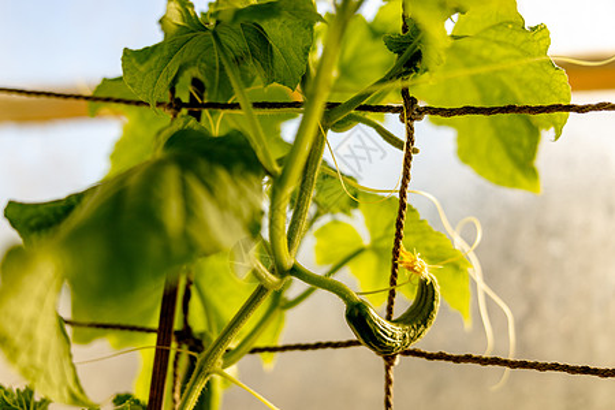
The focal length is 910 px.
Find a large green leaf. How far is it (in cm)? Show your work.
Location: (499, 84)
Edges: (492, 25), (509, 186)
Size in the image = sqrt((509 - 492)**2 + (186 - 25)**2) = 162 px
Actual size ~ 10.6 cm
Distance from the camera = focal length * actual size / size in the image = 910 * 10.6 / 162 = 59.5 cm
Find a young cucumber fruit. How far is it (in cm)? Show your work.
Location: (399, 325)
Edges: (357, 338), (439, 301)
Size in the image = sqrt((439 - 357)**2 + (338 - 301)**2) = 90 px
Actual size ~ 4.7 cm
Distance from the camera = focal length * actual size / size in the image = 910 * 4.7 / 90 = 47.5 cm
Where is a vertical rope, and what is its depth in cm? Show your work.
Location: (398, 230)
Edges: (387, 407), (403, 3)
Size in the image = sqrt((403 - 387)**2 + (407 - 3)**2) = 404 px
Actual size ~ 23.3 cm
Distance from the camera = focal length * actual size / size in the image = 910 * 23.3 / 404 = 52.5 cm
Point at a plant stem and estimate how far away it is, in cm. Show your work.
Location: (248, 111)
Edges: (213, 30), (274, 175)
Size in the image = sqrt((274 - 213)**2 + (175 - 30)**2) = 157 px
Actual size ~ 7.7 cm
Distance from the camera = focal length * actual size / size in the image = 910 * 7.7 / 157 = 44.6 cm
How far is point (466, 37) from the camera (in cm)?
57.3
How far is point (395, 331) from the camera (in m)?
0.473
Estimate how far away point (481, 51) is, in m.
0.587
